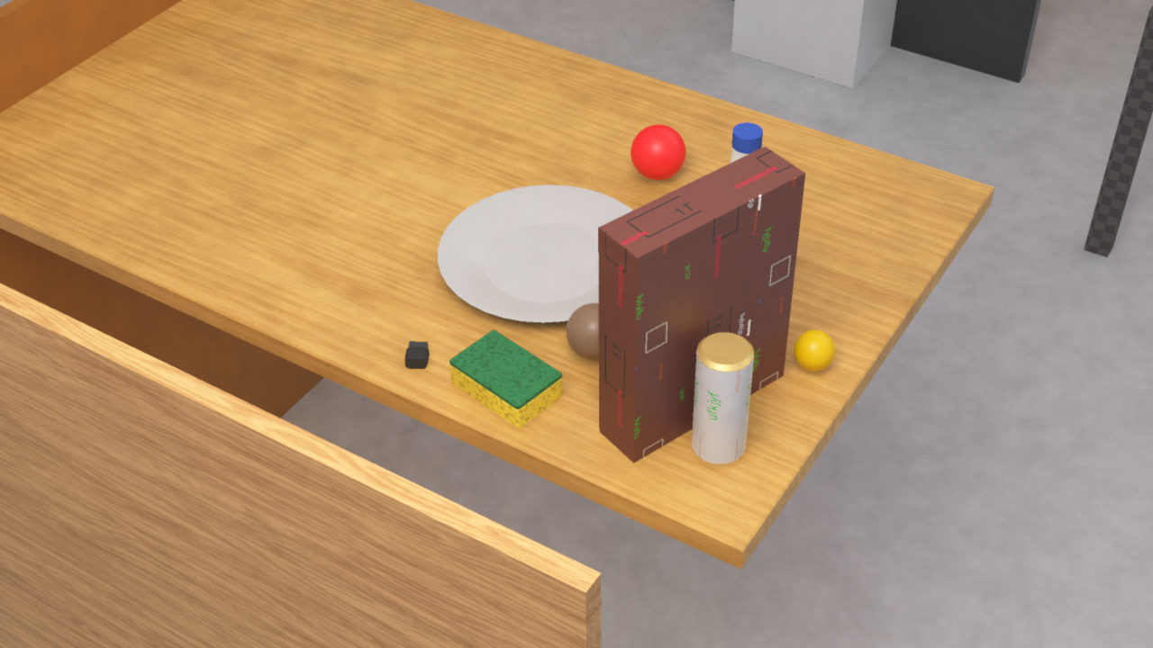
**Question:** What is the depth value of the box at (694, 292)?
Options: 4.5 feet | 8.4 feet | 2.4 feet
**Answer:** 4.5 feet

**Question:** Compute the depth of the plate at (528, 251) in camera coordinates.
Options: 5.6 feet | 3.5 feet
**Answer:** 5.6 feet

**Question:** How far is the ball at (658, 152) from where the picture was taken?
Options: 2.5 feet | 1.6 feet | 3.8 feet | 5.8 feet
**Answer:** 5.8 feet

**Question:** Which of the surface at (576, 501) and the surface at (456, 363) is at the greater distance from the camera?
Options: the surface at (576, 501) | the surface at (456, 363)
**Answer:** the surface at (576, 501)

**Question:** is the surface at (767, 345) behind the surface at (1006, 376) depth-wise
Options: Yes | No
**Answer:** No

